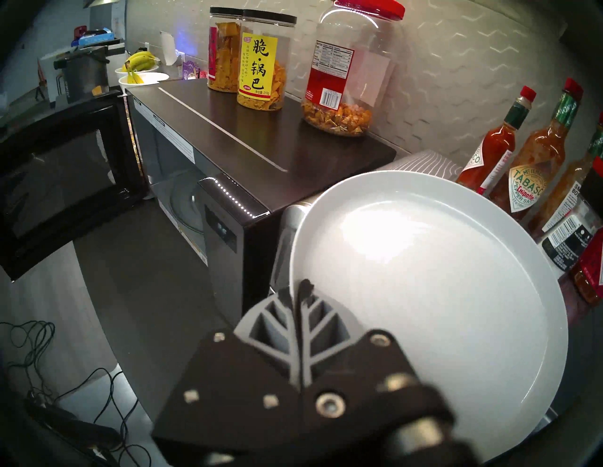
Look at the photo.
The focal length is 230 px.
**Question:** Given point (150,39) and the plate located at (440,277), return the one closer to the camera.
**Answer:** plate located at (440,277)

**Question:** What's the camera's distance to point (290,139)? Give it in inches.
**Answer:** 14.3

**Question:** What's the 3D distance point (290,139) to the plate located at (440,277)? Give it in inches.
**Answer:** 11.4

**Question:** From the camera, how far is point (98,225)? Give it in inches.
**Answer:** 20.6

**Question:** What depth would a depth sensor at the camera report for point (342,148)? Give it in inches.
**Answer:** 14.9

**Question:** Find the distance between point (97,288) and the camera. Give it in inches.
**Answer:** 16.5

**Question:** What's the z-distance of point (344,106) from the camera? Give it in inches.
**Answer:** 14.7

